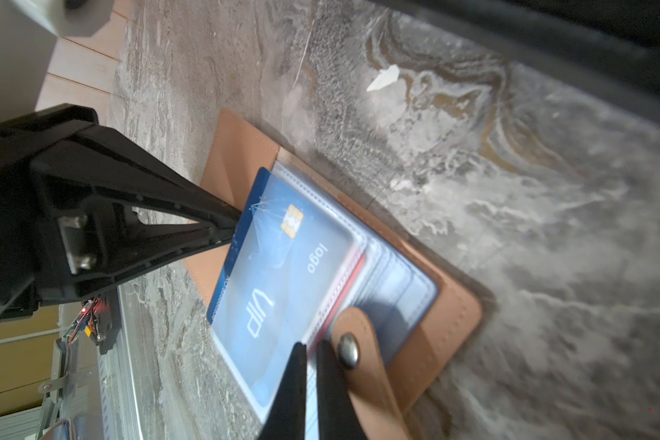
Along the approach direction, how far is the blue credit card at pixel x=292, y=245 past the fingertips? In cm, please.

2.6 cm

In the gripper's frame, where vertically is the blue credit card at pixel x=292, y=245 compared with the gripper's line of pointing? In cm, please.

2.8 cm up

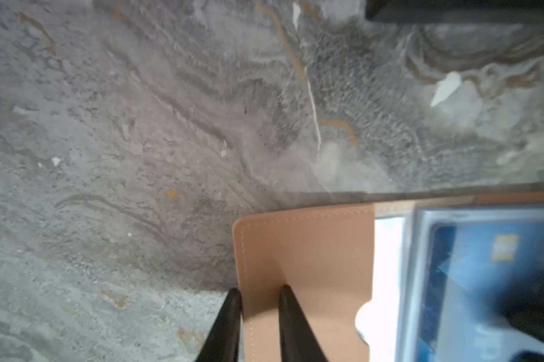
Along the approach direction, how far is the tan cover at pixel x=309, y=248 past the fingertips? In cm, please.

0.8 cm

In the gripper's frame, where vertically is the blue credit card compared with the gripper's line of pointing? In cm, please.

1.8 cm up

